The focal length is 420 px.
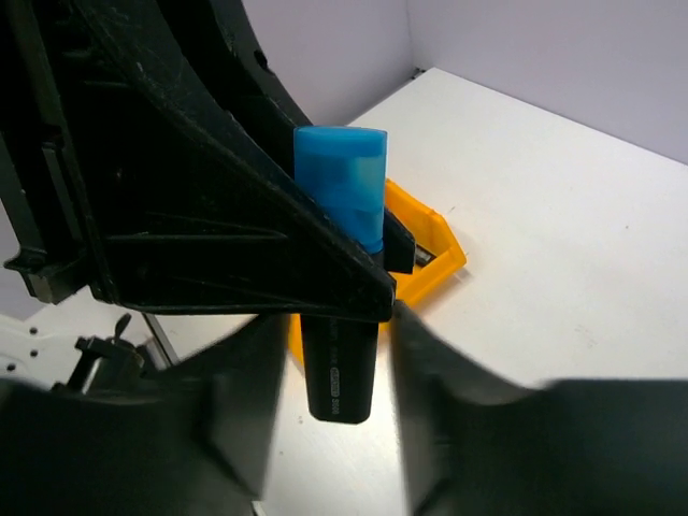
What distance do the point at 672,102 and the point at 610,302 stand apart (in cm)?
28.5

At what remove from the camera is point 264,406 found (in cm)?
10.4

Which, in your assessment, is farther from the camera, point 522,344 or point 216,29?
point 522,344

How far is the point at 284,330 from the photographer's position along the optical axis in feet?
0.436

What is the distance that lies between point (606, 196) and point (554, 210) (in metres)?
0.073

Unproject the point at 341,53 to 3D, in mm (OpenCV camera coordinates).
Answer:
(-22, -373, 777)

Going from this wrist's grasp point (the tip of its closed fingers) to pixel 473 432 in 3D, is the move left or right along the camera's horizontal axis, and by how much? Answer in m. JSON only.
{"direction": "right", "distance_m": 0.019}

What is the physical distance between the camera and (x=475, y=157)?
26.68 inches

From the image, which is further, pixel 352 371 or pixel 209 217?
pixel 352 371

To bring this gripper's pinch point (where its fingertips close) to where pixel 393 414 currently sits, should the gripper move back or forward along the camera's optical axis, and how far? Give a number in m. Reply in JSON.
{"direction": "forward", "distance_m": 0.318}

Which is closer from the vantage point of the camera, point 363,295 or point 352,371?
point 363,295

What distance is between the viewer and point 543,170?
0.630m

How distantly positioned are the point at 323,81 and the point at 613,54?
46.6 centimetres

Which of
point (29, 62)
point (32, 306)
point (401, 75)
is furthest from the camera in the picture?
point (401, 75)

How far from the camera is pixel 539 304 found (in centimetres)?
50.5

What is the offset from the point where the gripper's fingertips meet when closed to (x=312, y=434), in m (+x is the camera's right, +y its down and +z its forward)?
(-0.040, 0.184, 0.325)

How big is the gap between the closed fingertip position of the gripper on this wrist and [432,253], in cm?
44.1

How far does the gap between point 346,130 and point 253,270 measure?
0.156ft

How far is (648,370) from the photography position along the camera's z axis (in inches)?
17.13

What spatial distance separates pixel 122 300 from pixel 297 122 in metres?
0.076

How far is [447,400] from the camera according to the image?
0.211 ft

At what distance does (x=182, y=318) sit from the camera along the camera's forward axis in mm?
613

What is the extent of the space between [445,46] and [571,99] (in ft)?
0.873

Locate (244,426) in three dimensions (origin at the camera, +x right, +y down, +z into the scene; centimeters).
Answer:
(-2.2, 3.4, 8.4)

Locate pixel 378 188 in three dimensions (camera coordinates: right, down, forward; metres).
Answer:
(0.007, -0.019, 0.121)

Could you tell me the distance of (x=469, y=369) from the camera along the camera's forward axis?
87 mm

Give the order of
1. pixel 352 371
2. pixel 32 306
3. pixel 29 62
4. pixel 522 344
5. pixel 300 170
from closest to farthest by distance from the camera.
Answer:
pixel 29 62 → pixel 300 170 → pixel 352 371 → pixel 522 344 → pixel 32 306
